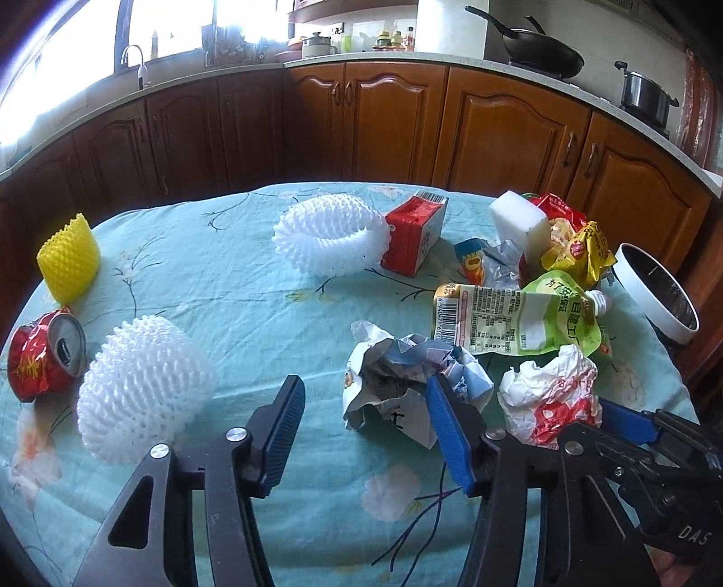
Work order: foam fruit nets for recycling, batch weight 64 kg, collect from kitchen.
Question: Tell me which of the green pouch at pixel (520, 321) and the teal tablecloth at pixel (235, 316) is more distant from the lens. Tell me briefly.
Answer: The teal tablecloth, I'd say.

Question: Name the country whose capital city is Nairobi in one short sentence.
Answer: Nairobi is the capital of Kenya.

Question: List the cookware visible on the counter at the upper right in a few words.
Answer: A black pan and a metal pot.

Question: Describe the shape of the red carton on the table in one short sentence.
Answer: The red carton is a rectangular box.

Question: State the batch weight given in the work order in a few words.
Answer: 64 kg

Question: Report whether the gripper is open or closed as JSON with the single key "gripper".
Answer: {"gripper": "open"}

